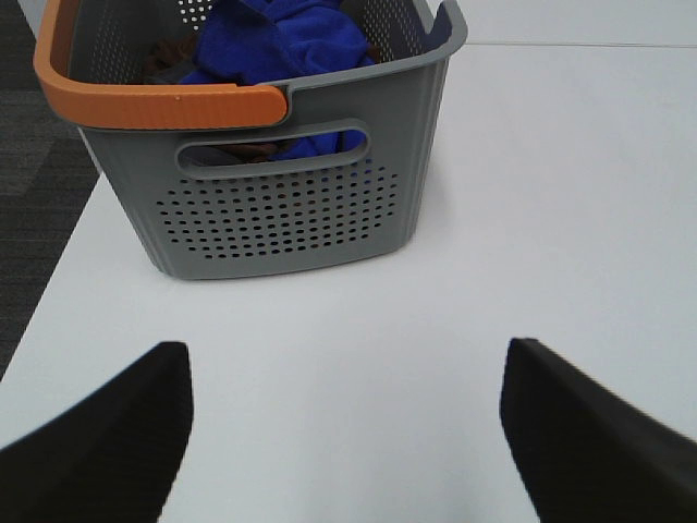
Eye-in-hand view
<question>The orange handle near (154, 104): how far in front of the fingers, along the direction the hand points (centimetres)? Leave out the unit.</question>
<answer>20.0</answer>
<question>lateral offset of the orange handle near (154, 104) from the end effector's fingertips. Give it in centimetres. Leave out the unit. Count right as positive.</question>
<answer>-10.1</answer>
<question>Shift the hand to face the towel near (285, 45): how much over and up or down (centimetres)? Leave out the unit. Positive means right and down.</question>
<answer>(-4.7, -6.2)</answer>
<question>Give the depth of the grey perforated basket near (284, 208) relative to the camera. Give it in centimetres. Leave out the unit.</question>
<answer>38.1</answer>
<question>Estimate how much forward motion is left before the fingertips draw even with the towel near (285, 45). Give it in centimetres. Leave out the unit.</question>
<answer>39.6</answer>
